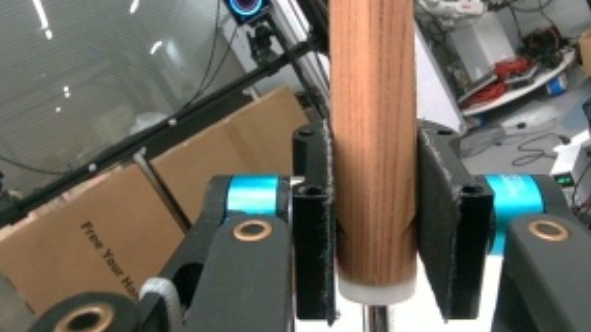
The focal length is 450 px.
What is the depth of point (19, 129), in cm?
241.8
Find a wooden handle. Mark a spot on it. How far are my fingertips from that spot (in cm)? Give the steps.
Where the fingertips would meet: pixel (361, 168), depth ≈ 11.2 cm
Wooden handle: pixel (370, 5), depth ≈ 9.2 cm
Forward = object depth - fingertip depth = 9.2 - 11.2 = -2.0 cm
Right of the fingertips ≈ 0.0 cm
Down from the fingertips ≈ -3.4 cm
Total distance = √(forward² + right² + down²) = √((-2.0)² + 0.0² + (-3.4)²) = 3.9 cm
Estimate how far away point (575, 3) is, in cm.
296.2
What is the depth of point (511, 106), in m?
2.94
